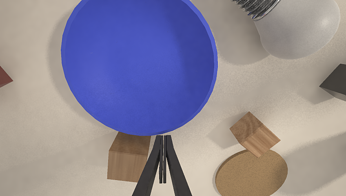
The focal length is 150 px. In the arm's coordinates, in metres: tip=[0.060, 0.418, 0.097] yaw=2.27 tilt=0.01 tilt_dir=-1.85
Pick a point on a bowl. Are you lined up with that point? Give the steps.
Bowl: at (139, 63)
Going straight down, the gripper lands at: (164, 121)
Gap right in the image ≈ -0.022 m
Gap up in the image ≈ 0.067 m
Image right, in the arm's axes = (cos(yaw), sin(yaw)) = (cos(2.27), sin(2.27)) = (-0.644, 0.765)
Image up, in the arm's axes = (-sin(yaw), cos(yaw)) = (-0.765, -0.644)
Move = gap right × image right + gap up × image up = -0.022 × (-0.644, 0.765) + 0.067 × (-0.765, -0.644) = (-0.037, -0.060) m
Goal = tip + move = (0.060, 0.418) + (-0.037, -0.060) = (0.023, 0.358) m
Length of the move = √((-0.037)² + (-0.060)²) = 0.070 m
Lined up (within 0.02 m)? 0.070 ≥ 0.02, so no
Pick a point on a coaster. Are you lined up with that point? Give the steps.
Coaster: at (251, 174)
Going straight down, the gripper lands at: (164, 121)
Gap right in the image ≈ 0.114 m
Gap up in the image ≈ -0.080 m
Image right, in the arm's axes = (cos(yaw), sin(yaw)) = (cos(2.27), sin(2.27)) = (-0.644, 0.765)
Image up, in the arm's axes = (-sin(yaw), cos(yaw)) = (-0.765, -0.644)
Move = gap right × image right + gap up × image up = 0.114 × (-0.644, 0.765) + (-0.080) × (-0.765, -0.644) = (-0.012, 0.139) m
Goal = tip + move = (0.060, 0.418) + (-0.012, 0.139) = (0.048, 0.557) m
Length of the move = √((-0.012)² + 0.139²) = 0.140 m
Lined up (within 0.02 m)? 0.140 ≥ 0.02, so no
